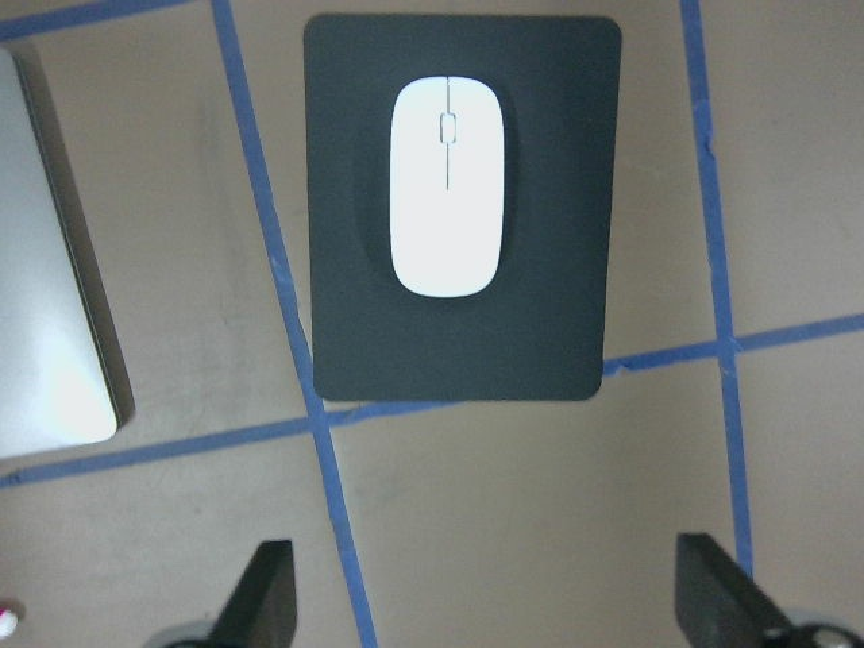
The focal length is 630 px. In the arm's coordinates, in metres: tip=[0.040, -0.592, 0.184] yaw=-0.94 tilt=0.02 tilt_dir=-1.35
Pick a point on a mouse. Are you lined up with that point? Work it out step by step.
Mouse: at (448, 122)
Spot straight below the gripper: (450, 384)
Offset right in the image ≈ 0.002 m
Offset up in the image ≈ 0.140 m
Image right, in the arm's axes = (cos(yaw), sin(yaw)) = (cos(-0.94), sin(-0.94)) = (0.590, -0.808)
Image up, in the arm's axes = (-sin(yaw), cos(yaw)) = (0.808, 0.590)
Move = offset right * image right + offset up * image up = 0.002 * (0.590, -0.808) + 0.140 * (0.808, 0.590) = (0.114, 0.081) m
Goal = tip + move = (0.040, -0.592) + (0.114, 0.081) = (0.154, -0.511) m
Length of the move = sqrt(0.114^2 + 0.081^2) = 0.140 m
Lined up (within 0.02 m)? 0.140 >= 0.02, so no
